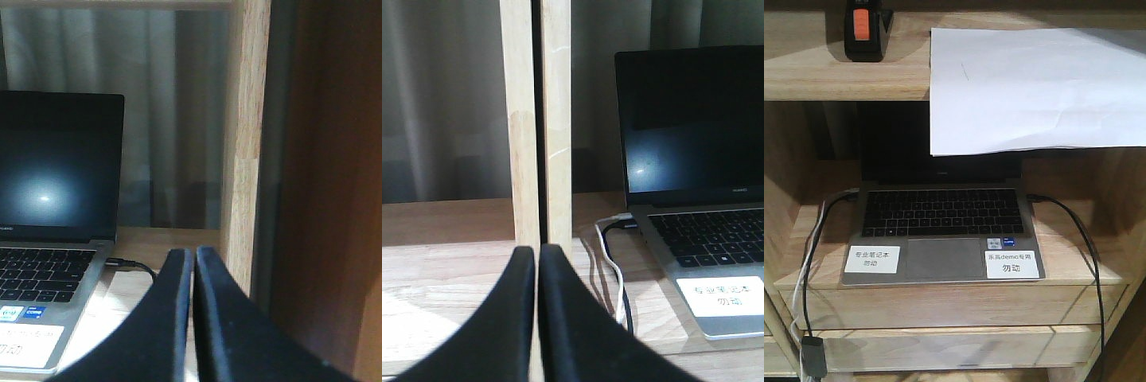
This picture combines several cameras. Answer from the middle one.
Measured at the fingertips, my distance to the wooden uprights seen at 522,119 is 14.2 cm.
